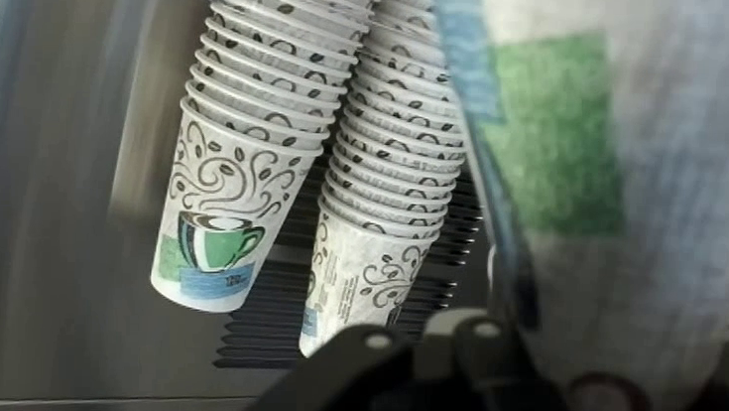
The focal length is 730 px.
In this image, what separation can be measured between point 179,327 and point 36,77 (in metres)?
0.211

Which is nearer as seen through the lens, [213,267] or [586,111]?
[586,111]

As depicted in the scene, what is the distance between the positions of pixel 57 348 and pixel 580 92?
1.710 ft

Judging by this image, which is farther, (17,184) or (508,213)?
(17,184)

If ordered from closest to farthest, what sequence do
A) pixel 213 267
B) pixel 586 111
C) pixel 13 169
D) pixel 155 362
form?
pixel 586 111, pixel 213 267, pixel 13 169, pixel 155 362

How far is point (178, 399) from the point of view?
592 mm

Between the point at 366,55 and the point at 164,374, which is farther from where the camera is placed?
the point at 164,374

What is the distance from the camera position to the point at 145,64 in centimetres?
48.5

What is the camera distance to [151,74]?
0.489 meters

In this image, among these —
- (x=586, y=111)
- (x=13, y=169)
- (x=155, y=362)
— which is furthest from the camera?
(x=155, y=362)

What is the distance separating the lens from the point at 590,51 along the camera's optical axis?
0.085m

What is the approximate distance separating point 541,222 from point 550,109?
1.8 centimetres

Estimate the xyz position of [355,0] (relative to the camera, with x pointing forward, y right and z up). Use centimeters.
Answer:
(40.0, -0.4, 11.2)

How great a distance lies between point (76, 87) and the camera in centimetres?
47.2

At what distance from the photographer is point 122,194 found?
514 mm

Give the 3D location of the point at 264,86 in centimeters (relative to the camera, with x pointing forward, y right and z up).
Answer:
(40.0, -5.4, 6.4)

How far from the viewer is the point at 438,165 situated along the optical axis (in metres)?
0.468

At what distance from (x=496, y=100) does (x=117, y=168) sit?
449 mm

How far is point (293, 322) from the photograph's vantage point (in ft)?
1.955

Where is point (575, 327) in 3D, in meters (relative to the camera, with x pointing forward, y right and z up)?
(0.108, 0.032, -0.018)

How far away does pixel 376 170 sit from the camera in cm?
46.5

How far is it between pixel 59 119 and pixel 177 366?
0.704 feet

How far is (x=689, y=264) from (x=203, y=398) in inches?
21.79
